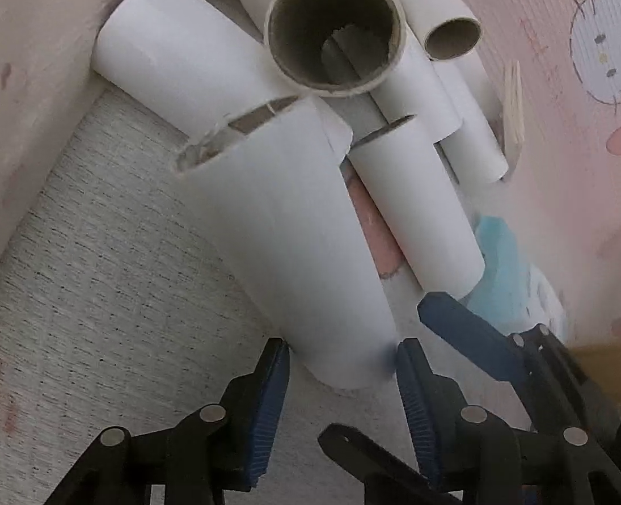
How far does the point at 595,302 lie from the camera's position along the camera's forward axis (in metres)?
0.486

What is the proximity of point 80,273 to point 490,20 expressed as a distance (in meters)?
0.345

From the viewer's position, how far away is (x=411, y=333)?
193 mm

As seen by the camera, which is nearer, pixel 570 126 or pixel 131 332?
pixel 131 332

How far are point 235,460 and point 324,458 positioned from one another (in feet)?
0.329

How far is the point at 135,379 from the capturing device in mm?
106

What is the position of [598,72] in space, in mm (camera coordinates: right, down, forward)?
(321, -213, 256)

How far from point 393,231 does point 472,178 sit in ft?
0.320

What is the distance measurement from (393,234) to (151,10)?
158 millimetres

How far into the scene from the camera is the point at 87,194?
10.5 cm

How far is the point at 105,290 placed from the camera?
10.6cm

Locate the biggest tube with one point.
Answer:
(298, 232)

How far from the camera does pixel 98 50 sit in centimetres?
8.3

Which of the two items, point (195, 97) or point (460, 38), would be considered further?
point (460, 38)

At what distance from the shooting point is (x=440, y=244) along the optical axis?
17.4cm

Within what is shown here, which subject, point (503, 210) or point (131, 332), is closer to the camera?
point (131, 332)

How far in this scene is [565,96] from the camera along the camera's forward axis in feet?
0.957

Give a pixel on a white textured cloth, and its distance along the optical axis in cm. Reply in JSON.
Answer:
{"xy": [100, 279], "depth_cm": 10.5}

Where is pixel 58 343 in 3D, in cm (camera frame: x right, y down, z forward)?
(-8.7, 3.0, 9.3)
